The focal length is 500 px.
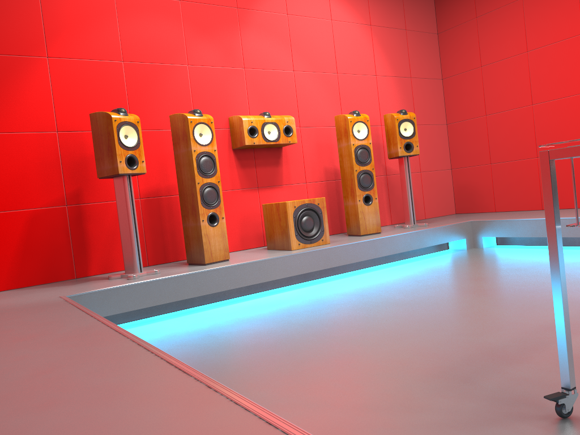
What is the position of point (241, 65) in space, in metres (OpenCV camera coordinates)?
(-0.41, -1.26, 4.17)

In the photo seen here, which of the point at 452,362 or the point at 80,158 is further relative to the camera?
the point at 80,158

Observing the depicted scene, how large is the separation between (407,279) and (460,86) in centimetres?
290

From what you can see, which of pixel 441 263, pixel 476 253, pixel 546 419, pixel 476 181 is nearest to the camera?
pixel 546 419

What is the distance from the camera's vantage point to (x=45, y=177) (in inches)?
131

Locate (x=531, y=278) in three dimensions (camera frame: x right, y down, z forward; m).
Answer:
(1.43, 0.36, 2.97)

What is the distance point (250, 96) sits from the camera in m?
4.21

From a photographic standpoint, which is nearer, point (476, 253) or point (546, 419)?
point (546, 419)

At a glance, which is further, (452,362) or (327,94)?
(327,94)

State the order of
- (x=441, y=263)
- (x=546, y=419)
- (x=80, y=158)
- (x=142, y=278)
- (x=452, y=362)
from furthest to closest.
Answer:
(x=441, y=263) → (x=80, y=158) → (x=142, y=278) → (x=452, y=362) → (x=546, y=419)

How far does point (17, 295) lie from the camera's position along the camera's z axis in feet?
9.53

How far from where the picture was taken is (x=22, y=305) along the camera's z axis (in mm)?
2518

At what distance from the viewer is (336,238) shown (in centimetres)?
428

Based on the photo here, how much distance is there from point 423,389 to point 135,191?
271cm

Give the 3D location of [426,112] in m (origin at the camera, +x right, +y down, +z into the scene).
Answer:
(1.46, -1.12, 5.40)

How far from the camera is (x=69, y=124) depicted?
3.42 meters

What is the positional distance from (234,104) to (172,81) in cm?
54

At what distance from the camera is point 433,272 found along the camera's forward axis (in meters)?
3.52

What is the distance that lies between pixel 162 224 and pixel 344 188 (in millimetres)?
1558

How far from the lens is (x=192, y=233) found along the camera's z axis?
3409 millimetres

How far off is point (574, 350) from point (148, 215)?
287 cm

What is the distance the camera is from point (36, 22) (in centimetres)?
333

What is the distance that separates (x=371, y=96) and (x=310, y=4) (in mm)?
1043
